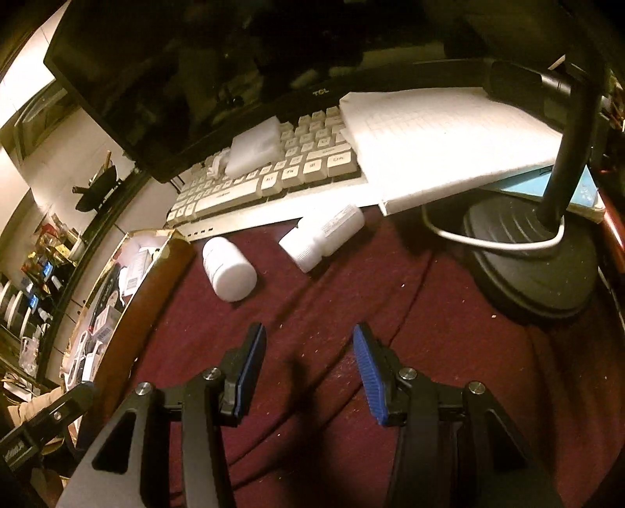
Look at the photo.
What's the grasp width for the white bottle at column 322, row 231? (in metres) Looks like 0.031 m.
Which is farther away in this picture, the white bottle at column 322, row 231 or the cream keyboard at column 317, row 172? The cream keyboard, I'd say.
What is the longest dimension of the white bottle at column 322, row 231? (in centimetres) It's about 5.4 cm long.
